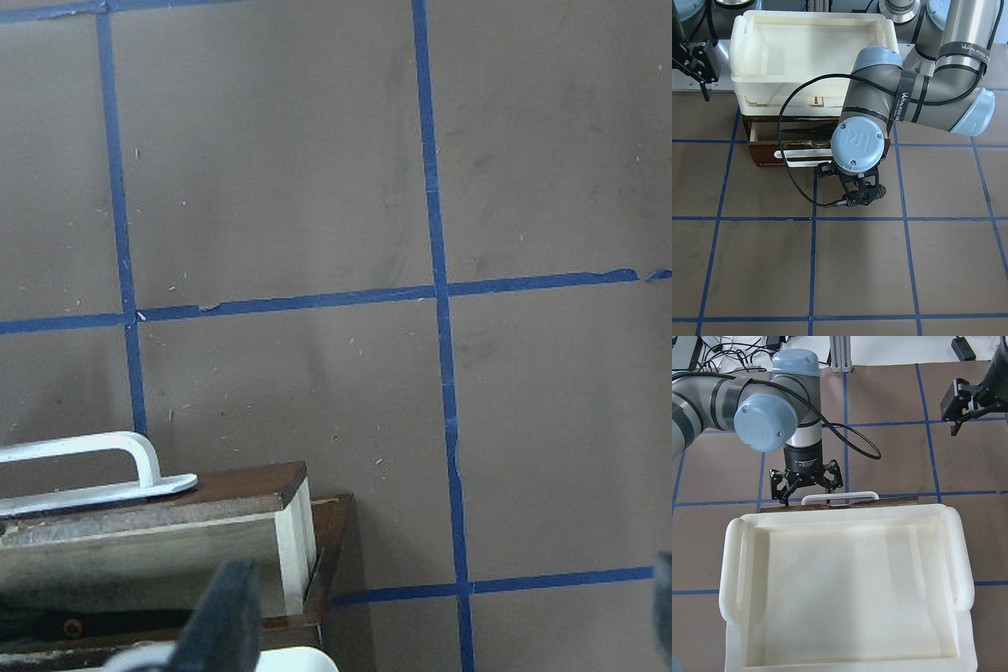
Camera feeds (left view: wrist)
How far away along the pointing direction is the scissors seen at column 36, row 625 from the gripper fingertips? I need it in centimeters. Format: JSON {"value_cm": 17.3}
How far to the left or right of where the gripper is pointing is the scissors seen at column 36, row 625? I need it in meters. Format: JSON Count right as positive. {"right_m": -0.211}
